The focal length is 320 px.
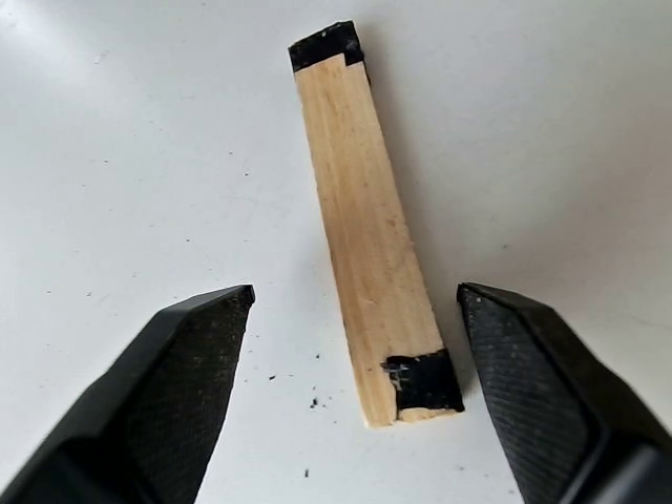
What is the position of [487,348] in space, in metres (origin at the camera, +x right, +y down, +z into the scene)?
(0.034, 0.018, 0.076)

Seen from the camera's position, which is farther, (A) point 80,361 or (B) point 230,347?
(A) point 80,361

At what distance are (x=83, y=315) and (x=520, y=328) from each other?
0.154 m

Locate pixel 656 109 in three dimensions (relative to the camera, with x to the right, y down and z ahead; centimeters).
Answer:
(9.6, -5.0, 9.7)

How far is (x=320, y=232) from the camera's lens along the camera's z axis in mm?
113

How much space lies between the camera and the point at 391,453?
0.292 feet

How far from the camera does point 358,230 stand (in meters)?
0.100

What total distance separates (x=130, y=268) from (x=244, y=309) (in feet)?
0.219

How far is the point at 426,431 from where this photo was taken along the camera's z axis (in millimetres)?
88

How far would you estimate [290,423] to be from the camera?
98 mm

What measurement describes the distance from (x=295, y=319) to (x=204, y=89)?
0.382 feet

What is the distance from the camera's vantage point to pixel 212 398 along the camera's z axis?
0.246 ft

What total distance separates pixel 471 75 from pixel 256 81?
0.088 meters

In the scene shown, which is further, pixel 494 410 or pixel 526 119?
pixel 526 119

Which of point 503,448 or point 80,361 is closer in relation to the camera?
point 503,448

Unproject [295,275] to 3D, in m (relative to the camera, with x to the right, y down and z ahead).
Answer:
(-0.017, 0.001, 0.110)

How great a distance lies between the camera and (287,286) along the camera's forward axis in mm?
110

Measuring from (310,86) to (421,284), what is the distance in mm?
84

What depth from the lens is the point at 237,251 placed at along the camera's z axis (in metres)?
0.119

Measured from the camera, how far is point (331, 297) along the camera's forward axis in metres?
0.106

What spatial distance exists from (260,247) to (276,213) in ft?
0.046
